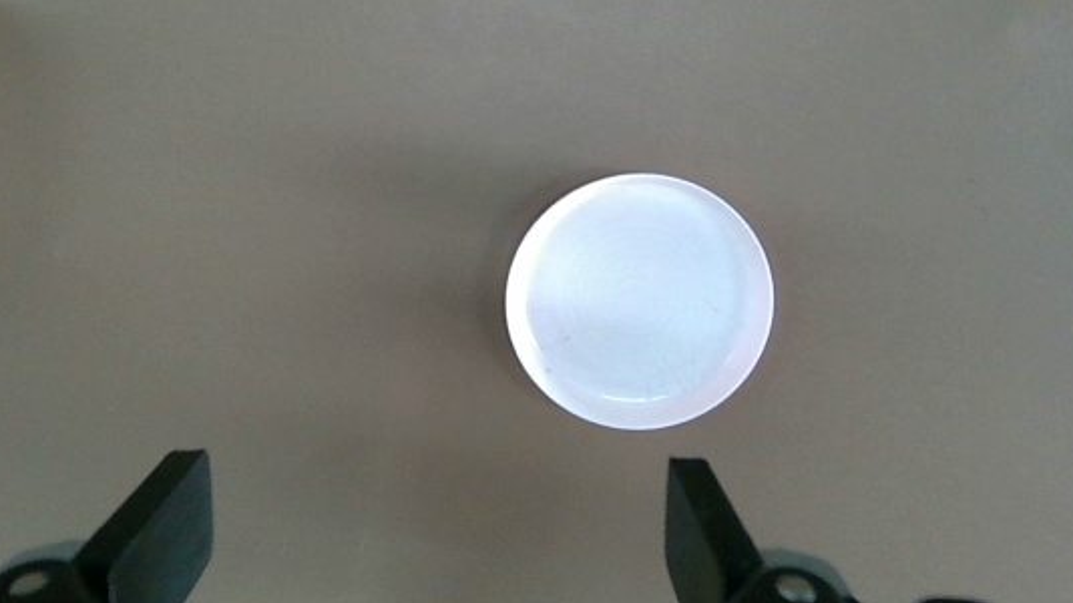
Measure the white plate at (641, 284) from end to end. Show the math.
Actual span ~ 18.5 cm
Endpoints: (507, 301), (772, 301)
Span in the image = 772 - 507 = 265 px
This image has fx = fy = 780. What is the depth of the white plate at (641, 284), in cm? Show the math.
Depth = focal length * actual span / span in the image = 780 * 18.5 / 265 = 54.5 cm
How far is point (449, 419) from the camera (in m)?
0.586
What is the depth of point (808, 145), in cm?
53.6
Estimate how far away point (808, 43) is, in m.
0.525
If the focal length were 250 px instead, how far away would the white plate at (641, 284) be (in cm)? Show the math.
Depth = focal length * actual span / span in the image = 250 * 18.5 / 265 = 17.5 cm
